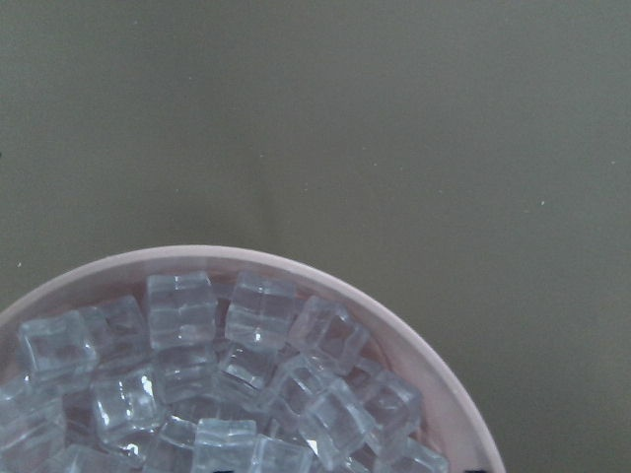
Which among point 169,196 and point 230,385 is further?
point 169,196

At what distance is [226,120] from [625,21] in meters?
0.215

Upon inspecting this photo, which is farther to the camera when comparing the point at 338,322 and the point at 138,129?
the point at 138,129

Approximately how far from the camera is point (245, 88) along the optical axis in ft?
0.798

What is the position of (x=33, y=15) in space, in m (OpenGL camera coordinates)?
(-0.154, 0.122, -0.247)

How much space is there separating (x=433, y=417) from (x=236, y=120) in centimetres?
17.1

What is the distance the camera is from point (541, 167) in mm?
238

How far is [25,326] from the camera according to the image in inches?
5.99

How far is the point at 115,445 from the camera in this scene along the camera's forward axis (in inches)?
7.18

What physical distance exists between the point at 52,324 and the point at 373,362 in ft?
0.397

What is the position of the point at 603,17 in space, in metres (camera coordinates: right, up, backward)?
(0.150, 0.116, -0.238)

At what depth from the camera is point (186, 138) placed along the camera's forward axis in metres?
0.244

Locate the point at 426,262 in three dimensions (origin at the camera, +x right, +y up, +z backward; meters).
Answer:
(0.057, -0.012, -0.239)

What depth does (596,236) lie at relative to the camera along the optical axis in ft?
0.775

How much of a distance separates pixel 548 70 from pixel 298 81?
0.131 metres

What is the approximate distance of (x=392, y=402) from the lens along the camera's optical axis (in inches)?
7.16

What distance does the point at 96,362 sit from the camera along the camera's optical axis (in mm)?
159

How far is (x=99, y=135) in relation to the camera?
24.5 cm

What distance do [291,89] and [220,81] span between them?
3.8 cm

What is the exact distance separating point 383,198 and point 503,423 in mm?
132

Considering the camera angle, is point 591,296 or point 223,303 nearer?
point 223,303
